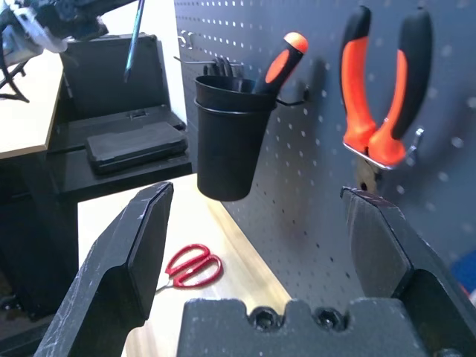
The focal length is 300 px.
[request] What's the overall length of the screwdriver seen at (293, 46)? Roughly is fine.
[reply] It's 57 millimetres long.
